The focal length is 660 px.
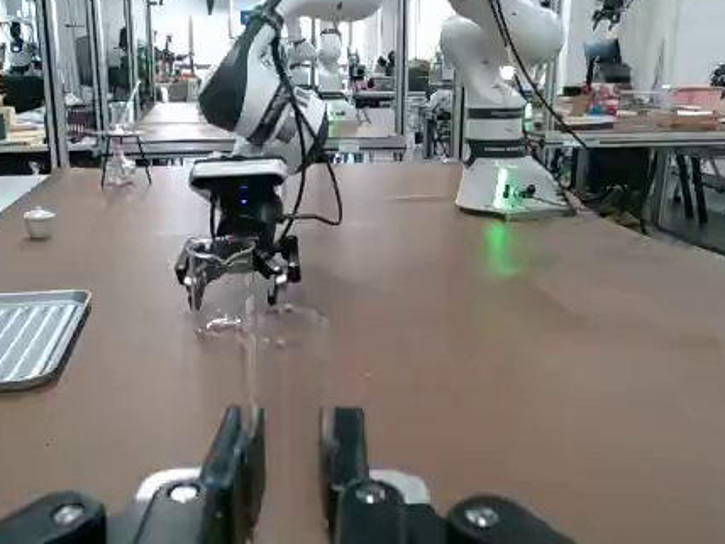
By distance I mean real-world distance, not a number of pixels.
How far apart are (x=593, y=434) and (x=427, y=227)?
2.258 feet

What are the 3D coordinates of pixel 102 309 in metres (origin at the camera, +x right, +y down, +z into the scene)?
(-0.321, 0.046, 0.800)

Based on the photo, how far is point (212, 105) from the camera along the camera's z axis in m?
0.815

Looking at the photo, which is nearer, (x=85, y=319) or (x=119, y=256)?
(x=85, y=319)

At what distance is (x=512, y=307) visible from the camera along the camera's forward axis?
827 millimetres

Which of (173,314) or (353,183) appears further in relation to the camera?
(353,183)

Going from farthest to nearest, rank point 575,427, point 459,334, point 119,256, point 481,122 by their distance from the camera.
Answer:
point 481,122 > point 119,256 > point 459,334 > point 575,427

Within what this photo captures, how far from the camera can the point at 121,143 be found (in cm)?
156.8

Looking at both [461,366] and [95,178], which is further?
[95,178]

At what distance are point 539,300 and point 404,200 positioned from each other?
61.6cm

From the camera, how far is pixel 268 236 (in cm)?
78.8

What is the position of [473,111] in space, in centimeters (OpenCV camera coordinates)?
(21.8, -31.8, 129.0)

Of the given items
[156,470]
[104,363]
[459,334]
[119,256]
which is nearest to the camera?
[156,470]

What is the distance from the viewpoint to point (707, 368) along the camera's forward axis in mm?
673

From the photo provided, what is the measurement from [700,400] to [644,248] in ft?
1.709

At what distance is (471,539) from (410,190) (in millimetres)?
1442

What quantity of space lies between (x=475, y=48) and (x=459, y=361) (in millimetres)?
776

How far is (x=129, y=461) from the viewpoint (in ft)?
1.658

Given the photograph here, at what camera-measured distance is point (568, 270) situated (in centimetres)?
97.3

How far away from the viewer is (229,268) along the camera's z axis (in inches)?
28.81

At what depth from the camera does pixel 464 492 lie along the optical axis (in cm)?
48.1

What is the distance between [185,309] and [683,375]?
552mm

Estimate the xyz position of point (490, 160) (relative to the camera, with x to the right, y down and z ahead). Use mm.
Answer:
(252, -223, 1306)
